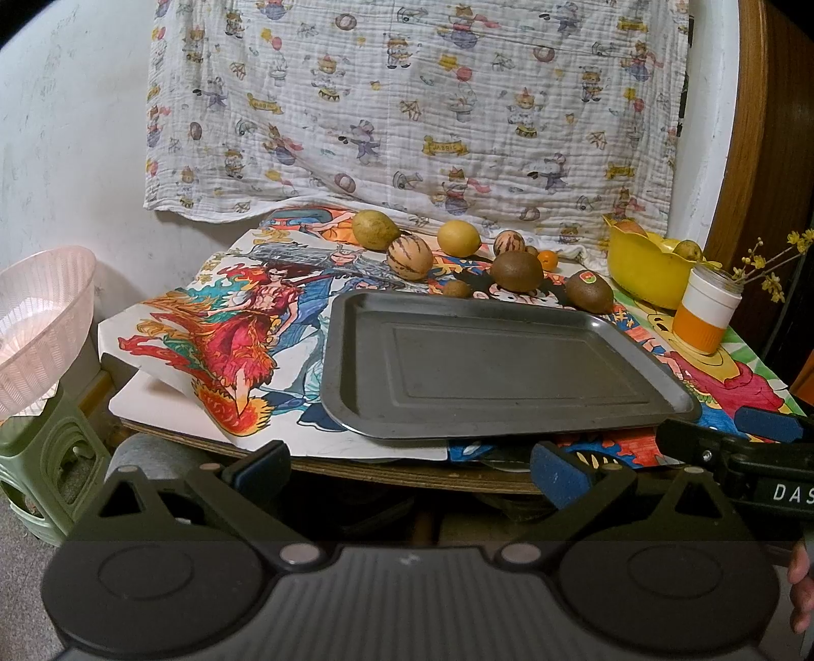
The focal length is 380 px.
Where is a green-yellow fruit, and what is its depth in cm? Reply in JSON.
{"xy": [374, 230], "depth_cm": 48.3}
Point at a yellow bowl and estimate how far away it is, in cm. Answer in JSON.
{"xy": [642, 265], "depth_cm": 46.6}
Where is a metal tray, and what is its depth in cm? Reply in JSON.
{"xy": [413, 365], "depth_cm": 28.1}
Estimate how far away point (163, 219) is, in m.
0.616
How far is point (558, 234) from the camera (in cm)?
60.7
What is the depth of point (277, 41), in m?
0.433
